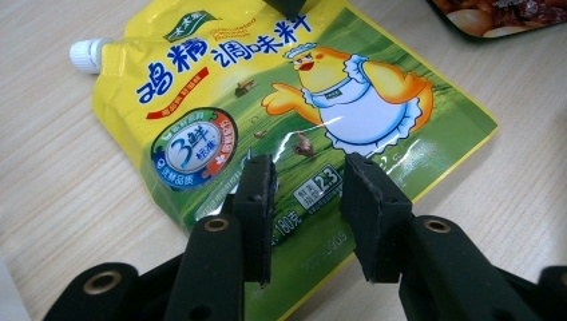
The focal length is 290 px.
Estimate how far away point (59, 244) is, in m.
0.14
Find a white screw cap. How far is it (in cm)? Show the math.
Pixel: (86, 55)
Opposite edges: (81, 70), (92, 39)
Size in the image = √((92 − 81)² + (70 − 39)²) = 33 px
Actual size ≈ 2.0 cm
Distance from the camera = focal length × actual size / size in the image = 290 × 2.0 / 33 = 17.6 cm
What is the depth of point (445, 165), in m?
0.11
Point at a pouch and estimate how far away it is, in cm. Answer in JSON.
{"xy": [268, 100], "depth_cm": 13.0}
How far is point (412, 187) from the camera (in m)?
0.11
